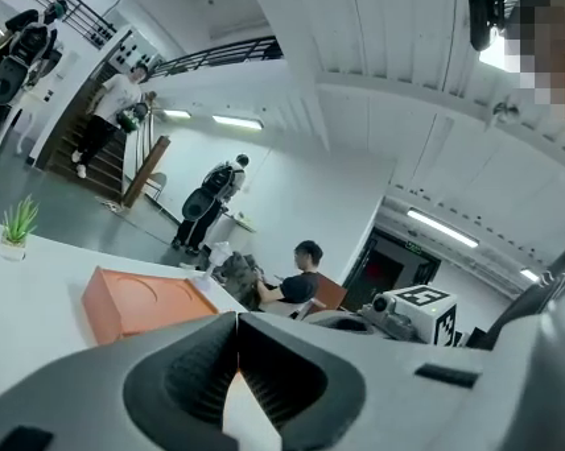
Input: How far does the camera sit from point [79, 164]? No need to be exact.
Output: 6 feet
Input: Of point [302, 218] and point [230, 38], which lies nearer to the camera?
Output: point [302, 218]
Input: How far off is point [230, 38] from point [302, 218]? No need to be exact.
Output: 18 feet
